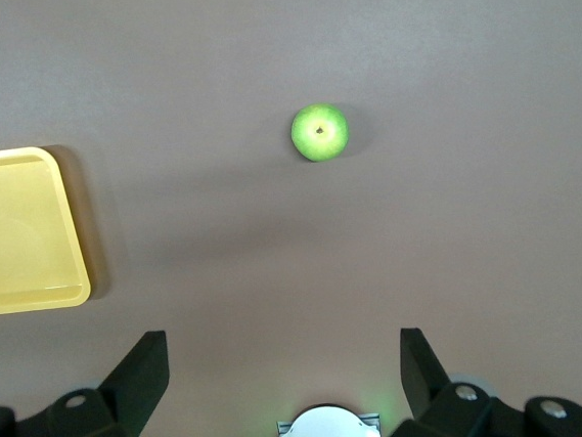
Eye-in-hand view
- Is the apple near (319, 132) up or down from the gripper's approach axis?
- Up
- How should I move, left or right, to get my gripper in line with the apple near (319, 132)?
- Right
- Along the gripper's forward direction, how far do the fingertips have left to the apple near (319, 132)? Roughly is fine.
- Approx. 38 centimeters
